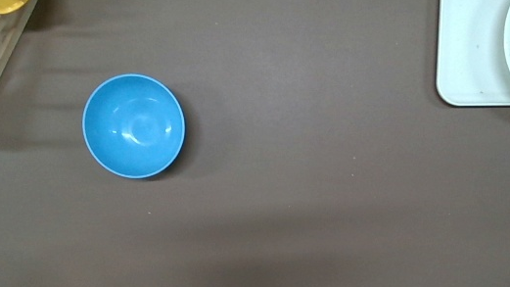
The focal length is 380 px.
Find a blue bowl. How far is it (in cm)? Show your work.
Location: (132, 122)
Opposite edges: (133, 74), (133, 177)
Apparent size = 177 - 74 = 103 px
Real size ~ 13.7 cm
Depth = focal length * real size / apparent size = 380 * 13.7 / 103 = 50.5 cm
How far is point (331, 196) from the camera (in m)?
0.56
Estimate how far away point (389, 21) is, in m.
0.52
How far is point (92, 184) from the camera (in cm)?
55.8
